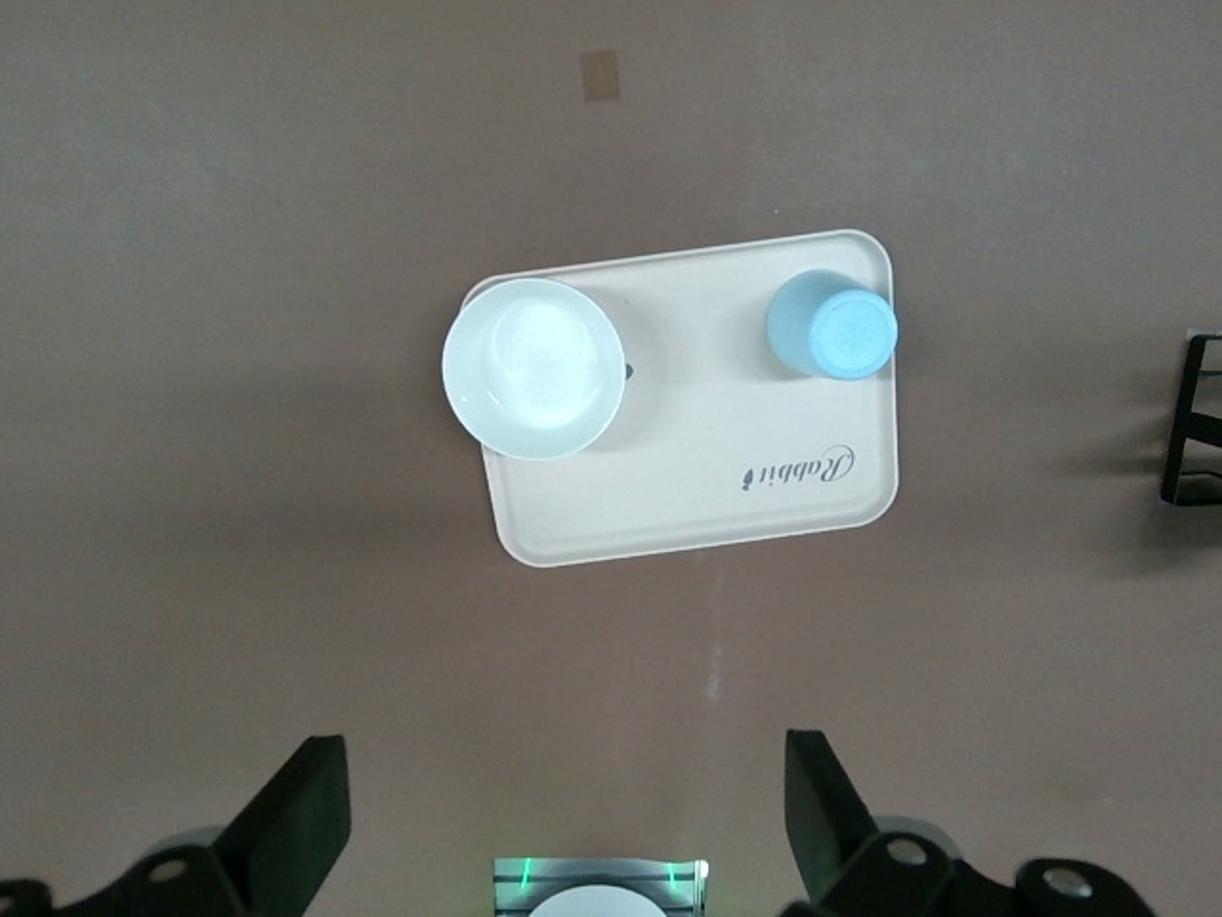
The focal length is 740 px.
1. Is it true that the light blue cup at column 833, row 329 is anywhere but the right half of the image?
no
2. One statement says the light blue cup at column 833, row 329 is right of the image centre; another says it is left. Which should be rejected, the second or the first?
the second
